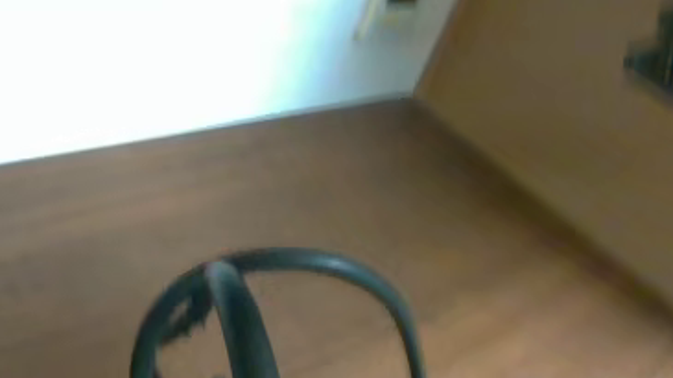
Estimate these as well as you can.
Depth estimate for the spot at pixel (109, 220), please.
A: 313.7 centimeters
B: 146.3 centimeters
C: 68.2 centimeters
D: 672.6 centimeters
C: 68.2 centimeters
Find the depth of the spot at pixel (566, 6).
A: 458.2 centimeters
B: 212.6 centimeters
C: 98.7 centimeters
C: 98.7 centimeters
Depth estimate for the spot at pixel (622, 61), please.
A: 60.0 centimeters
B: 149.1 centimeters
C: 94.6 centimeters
C: 94.6 centimeters
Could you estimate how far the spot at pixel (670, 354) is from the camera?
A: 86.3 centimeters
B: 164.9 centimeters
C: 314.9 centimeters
A: 86.3 centimeters
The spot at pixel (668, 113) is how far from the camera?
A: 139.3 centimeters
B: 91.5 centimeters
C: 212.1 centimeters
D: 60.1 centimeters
B: 91.5 centimeters
